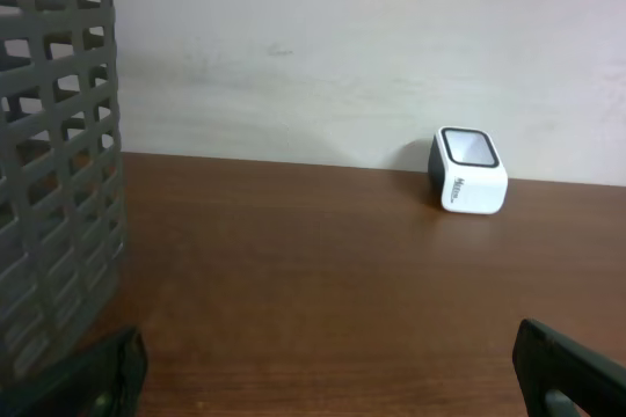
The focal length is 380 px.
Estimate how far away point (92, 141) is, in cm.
24.7
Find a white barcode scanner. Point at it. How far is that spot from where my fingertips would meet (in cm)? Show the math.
Where the fingertips would meet: pixel (329, 342), depth ≈ 9.5 cm
White barcode scanner: pixel (466, 169), depth ≈ 50.9 cm
Forward = object depth - fingertip depth = 50.9 - 9.5 = 41.4 cm
Right of the fingertips ≈ 18.2 cm
Down from the fingertips ≈ -8.7 cm
Straight-line distance = √(forward² + right² + down²) = √(41.4² + 18.2² + (-8.7)²) = 46.1 cm
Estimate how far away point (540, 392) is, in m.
0.084
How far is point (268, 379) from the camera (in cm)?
27.9
